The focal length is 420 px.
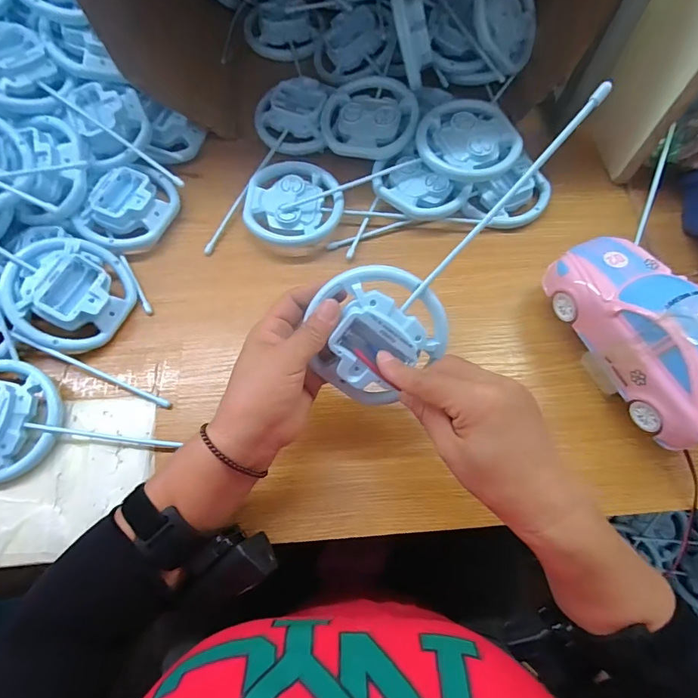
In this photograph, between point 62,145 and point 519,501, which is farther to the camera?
point 62,145

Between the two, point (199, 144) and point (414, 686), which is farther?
point (199, 144)

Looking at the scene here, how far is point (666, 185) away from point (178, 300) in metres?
0.565

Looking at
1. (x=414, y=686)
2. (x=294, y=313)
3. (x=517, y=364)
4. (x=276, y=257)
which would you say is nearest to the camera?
(x=414, y=686)

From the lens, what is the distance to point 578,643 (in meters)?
0.261

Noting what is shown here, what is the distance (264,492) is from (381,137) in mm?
390

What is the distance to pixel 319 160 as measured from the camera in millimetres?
518

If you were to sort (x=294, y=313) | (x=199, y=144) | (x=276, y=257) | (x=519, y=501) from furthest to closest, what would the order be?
(x=199, y=144) > (x=276, y=257) > (x=294, y=313) > (x=519, y=501)

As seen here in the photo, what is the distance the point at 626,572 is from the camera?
241mm

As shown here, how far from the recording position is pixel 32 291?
36.9 cm

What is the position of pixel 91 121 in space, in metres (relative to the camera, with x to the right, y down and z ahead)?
(-0.262, -0.228, 0.453)

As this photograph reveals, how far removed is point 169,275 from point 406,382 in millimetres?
295

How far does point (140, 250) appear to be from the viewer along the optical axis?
452 millimetres

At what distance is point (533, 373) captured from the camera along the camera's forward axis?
408 mm

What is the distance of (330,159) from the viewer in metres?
0.519

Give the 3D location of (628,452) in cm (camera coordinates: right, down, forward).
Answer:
(25.2, 9.4, 37.6)

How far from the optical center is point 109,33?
42.1 cm

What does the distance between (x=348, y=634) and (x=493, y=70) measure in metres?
0.569

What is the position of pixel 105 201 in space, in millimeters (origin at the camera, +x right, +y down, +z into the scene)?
(-245, -146, 441)

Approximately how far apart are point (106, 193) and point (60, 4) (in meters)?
0.192

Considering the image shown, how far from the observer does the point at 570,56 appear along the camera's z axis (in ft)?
1.586

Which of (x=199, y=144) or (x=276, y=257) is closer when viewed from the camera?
(x=276, y=257)

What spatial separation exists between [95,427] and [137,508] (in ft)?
0.413
